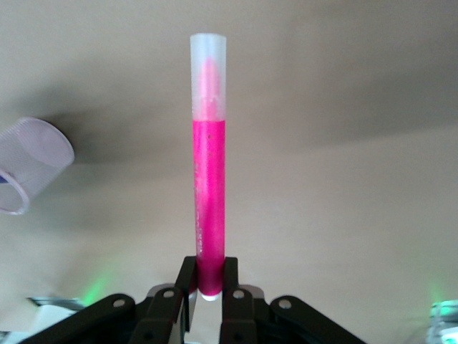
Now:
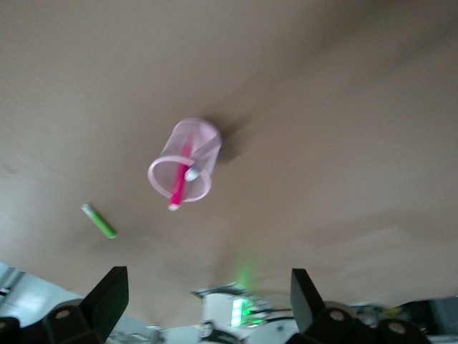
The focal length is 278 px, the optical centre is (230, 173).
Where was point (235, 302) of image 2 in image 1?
hidden
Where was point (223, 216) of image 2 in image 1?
[70, 230]
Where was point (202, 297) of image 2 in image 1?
[39, 305]
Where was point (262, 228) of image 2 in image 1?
[112, 253]
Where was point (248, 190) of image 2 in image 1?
[100, 213]
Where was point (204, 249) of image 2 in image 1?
[46, 258]
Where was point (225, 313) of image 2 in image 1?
hidden
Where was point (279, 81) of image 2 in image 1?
[142, 116]
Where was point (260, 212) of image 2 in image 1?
[112, 237]
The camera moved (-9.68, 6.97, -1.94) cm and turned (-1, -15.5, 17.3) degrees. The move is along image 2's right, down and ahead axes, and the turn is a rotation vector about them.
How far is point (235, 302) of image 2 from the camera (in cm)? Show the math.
Match in image 1: hidden, so can't triangulate
Depth: about 87.4 cm
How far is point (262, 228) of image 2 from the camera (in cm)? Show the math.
Match in image 1: (112, 253)
Lens distortion: small
Without the rotation = (112, 253) rotated by (1, 15.5, -17.3) degrees = (218, 262)
Disparity in x = 218 - 262 = -44 px
Pixels from centre = 218 - 230 = -12 px
Depth = (focal length * move right - pixels from centre * move ahead) / disparity = (278 * (-9.68) - (-12) * (-1.94)) / (-44) = (-2691.04 - 23.28) / (-44) = -2714.32 / (-44) = 61.7 cm
